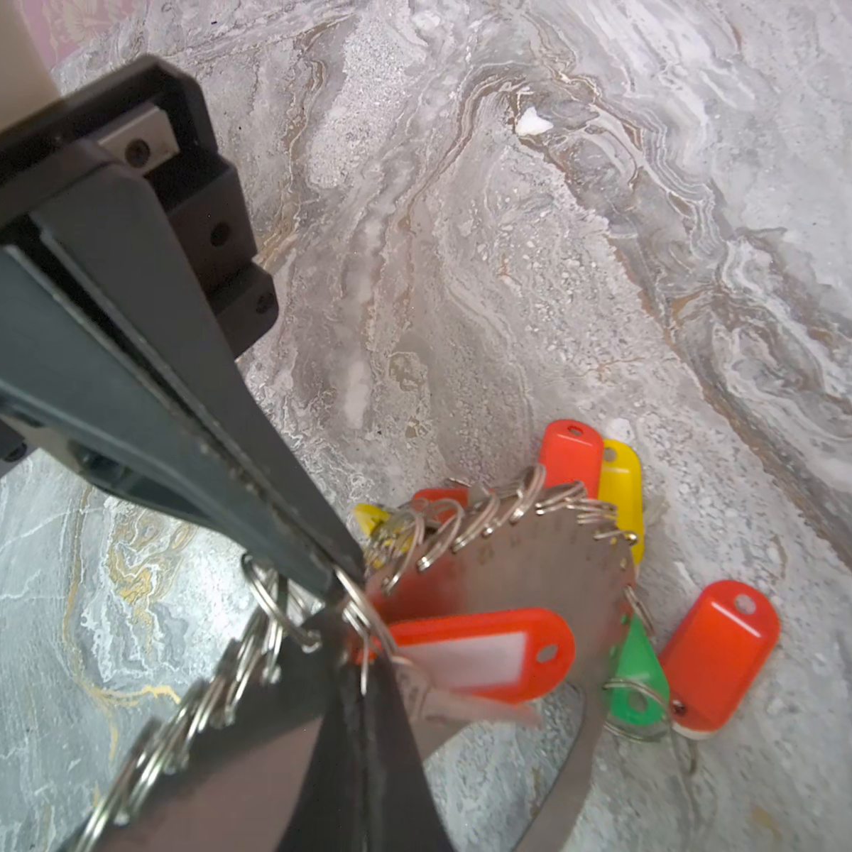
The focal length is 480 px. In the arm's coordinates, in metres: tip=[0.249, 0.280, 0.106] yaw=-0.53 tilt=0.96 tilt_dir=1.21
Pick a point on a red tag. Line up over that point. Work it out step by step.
Red tag: pixel (481, 654)
Where the gripper would land: (417, 681)
Error right in the picture: about 0.025 m
Error up in the picture: about 0.005 m
Picture right, in the arm's axes = (cos(yaw), sin(yaw)) = (cos(-0.53), sin(-0.53)) = (0.863, -0.506)
Picture up, in the arm's axes = (-sin(yaw), cos(yaw)) = (0.506, 0.863)
Move = error right * picture right + error up * picture up = 0.025 * (0.863, -0.506) + 0.005 * (0.506, 0.863) = (0.024, -0.008) m
Target = tip + move = (0.249, 0.280) + (0.024, -0.008) = (0.273, 0.272) m
Length of the move = sqrt(0.024^2 + (-0.008)^2) = 0.025 m
Lined up before moving (within 0.02 m)? 0.025 >= 0.02, so no
